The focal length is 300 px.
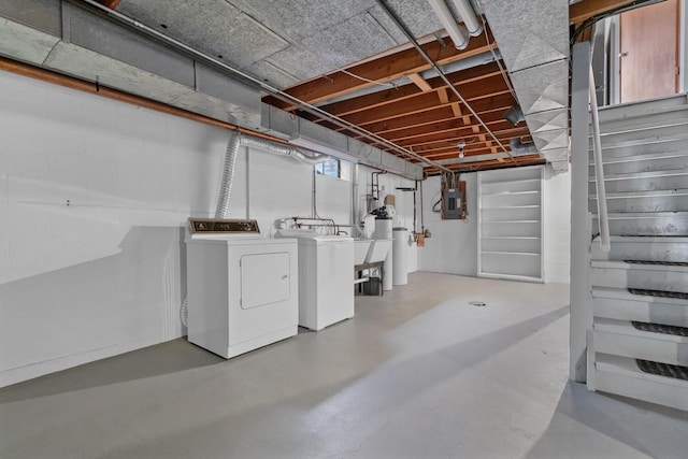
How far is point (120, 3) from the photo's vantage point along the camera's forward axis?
5.82 ft

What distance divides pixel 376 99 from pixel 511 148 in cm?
313

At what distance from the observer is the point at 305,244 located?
3420 millimetres

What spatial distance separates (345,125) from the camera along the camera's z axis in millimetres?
4051

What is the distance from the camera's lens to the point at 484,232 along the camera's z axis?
22.8ft

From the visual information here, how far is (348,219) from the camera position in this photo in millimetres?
5590

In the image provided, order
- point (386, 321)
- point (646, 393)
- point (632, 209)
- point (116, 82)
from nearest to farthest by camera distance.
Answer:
point (646, 393)
point (116, 82)
point (632, 209)
point (386, 321)

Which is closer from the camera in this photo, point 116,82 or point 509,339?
point 116,82

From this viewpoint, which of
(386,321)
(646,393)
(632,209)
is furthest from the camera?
(386,321)

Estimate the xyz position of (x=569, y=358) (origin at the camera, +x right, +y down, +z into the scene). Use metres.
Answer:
(1.85, 1.06, 2.48)

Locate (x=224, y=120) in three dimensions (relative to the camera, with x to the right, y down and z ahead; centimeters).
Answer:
(-122, -110, 307)

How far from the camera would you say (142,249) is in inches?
113

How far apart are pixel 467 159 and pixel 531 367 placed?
499cm

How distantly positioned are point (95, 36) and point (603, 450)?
12.0ft

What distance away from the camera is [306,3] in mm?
1729

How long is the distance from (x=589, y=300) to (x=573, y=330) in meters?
0.25

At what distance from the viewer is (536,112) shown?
315 centimetres

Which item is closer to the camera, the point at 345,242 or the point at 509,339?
the point at 509,339

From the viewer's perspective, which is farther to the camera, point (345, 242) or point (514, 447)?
point (345, 242)

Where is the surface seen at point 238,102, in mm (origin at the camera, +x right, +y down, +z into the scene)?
(-924, -1107, 2635)

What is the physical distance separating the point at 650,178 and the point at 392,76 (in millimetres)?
2481

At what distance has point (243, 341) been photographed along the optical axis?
2.68m

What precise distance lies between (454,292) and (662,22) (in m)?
5.42
